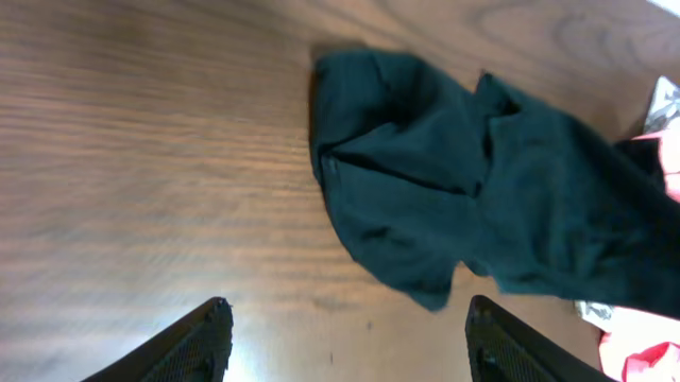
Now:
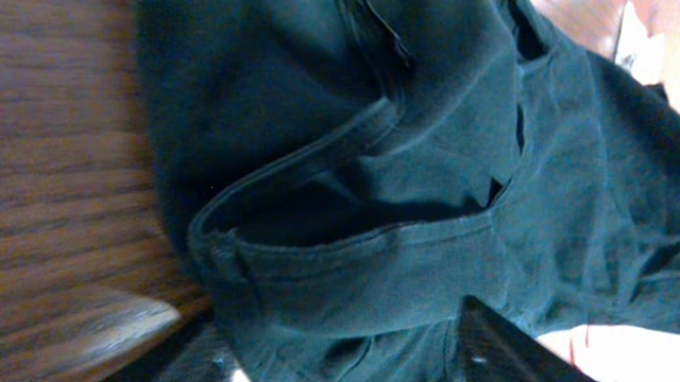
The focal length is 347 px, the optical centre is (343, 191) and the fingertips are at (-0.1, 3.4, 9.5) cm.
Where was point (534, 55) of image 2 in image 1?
[508, 113]
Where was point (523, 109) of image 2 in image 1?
[493, 141]
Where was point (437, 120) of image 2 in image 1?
[413, 131]
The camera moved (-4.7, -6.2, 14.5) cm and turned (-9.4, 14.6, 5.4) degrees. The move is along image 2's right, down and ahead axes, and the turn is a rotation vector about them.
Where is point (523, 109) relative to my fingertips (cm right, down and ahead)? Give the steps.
In image 1: (493, 141)
Lens distortion: small
Corrected for the turn = (493, 141) rotated by (9.4, -14.6, -5.4) degrees = (393, 77)
Shift in x = 393 - 523 = -130 px
Pixels from centre = 393 - 343 = 50 px
Depth = (focal length * move right - pixels from centre * move ahead) / shift = (347 * (-4.7) - 50 * 14.5) / (-130) = (-1630.9 - 725) / (-130) = -2355.9 / (-130) = 18.1 cm
Right of the camera: about 9.5 cm
Down from the camera: about -4.4 cm
Offset = (right, down, depth) - fingertips = (9.5, -4.4, 18.1) - (-0.1, 3.4, 9.5) = (9.6, -7.8, 8.6) cm
Would closing now pinch that exact spot? no
